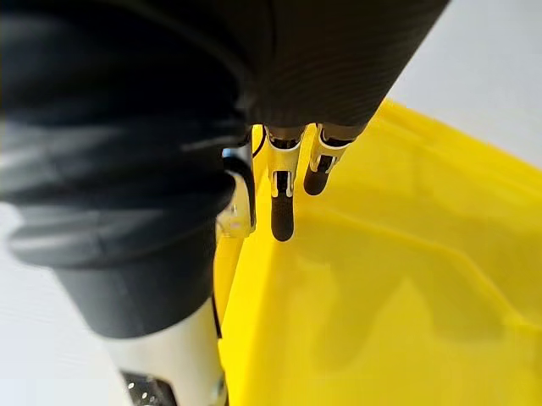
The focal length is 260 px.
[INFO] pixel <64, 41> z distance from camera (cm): 3.4
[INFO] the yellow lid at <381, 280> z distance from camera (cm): 19.9
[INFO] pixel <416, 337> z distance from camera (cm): 19.1
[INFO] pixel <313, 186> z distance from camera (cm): 15.9
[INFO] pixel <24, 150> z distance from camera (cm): 3.9
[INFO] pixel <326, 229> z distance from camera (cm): 19.7
